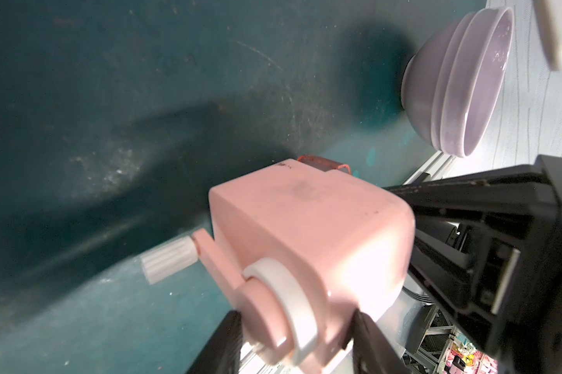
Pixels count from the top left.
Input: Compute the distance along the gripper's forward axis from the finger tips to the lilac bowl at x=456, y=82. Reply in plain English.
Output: Estimated 5.8 inches.
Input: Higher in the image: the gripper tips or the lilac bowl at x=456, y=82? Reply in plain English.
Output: In the image, the lilac bowl at x=456, y=82 appears higher than the gripper tips.
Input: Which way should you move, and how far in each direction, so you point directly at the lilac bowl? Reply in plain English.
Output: About 4.8 inches right and 2.4 inches up.
